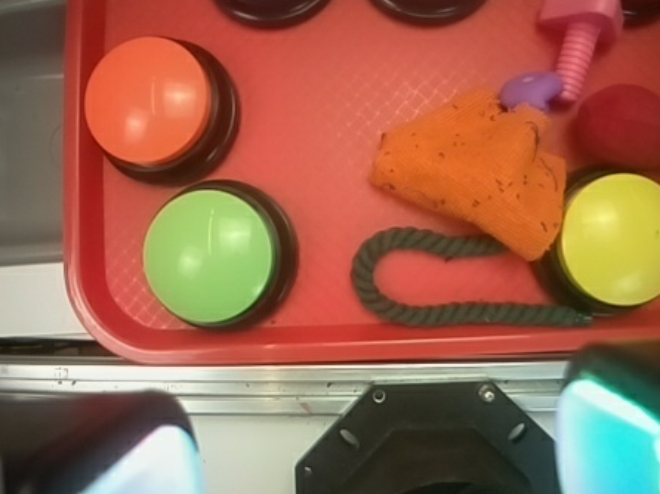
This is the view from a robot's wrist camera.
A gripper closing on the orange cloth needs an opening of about 6.6 centimetres.
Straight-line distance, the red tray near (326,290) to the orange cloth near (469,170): 10.8 centimetres.
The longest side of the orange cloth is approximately 9.8 centimetres.
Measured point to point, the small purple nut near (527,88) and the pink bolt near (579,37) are 4.5 centimetres apart.
